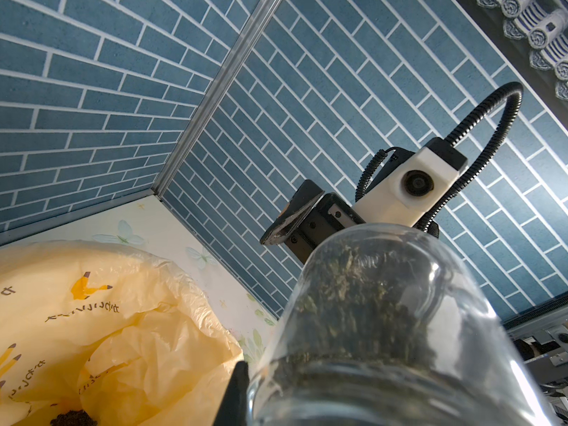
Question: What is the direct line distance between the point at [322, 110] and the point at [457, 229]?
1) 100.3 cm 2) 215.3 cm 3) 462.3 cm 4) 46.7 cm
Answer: 4

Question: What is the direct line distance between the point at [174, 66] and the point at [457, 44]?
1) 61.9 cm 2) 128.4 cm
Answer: 1

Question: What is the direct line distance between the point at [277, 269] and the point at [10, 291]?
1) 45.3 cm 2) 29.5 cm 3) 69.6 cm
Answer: 3

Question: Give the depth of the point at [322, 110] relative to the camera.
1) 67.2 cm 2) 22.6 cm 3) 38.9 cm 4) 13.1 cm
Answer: 1

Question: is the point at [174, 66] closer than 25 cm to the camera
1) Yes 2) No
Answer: 2

